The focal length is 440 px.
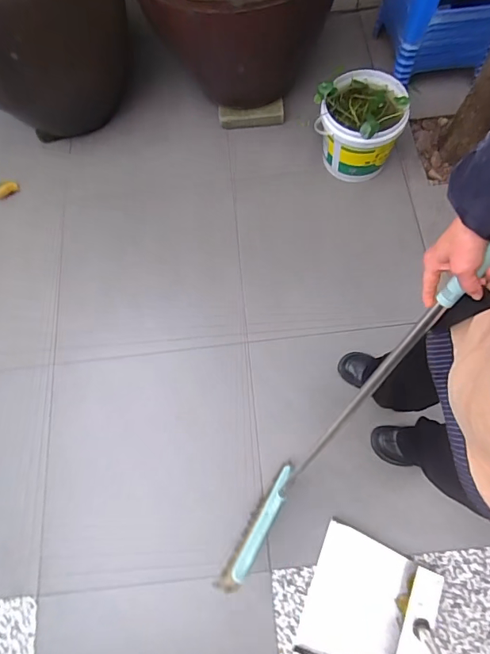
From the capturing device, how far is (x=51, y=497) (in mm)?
1276

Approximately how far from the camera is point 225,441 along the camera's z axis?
4.253ft

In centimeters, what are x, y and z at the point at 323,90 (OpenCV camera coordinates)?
(22.2, -66.8, 117.4)

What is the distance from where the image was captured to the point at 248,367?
1.320 metres

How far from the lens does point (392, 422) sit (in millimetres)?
1254

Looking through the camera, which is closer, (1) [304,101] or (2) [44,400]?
(2) [44,400]

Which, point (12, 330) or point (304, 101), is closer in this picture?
point (12, 330)

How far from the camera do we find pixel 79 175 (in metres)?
1.526

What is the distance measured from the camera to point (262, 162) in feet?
4.979

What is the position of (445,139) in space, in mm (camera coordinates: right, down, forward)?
(665, -631, 1394)

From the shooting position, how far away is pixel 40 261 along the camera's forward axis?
1459 mm

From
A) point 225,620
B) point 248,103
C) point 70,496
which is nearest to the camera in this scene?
point 225,620

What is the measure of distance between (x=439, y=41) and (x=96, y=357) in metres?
1.473

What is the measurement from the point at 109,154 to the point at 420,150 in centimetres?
109.6

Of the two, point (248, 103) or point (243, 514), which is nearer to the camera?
point (243, 514)

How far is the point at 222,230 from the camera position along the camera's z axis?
1.478m

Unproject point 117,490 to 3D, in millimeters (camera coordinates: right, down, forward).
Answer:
(-345, 435, 1270)

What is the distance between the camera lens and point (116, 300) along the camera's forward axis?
4.484 ft

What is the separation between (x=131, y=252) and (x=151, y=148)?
1.324ft

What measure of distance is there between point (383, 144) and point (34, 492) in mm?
1401

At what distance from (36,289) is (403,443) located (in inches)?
46.61

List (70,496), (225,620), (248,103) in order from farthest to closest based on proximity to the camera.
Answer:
(248,103)
(70,496)
(225,620)

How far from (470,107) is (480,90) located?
0.222 feet
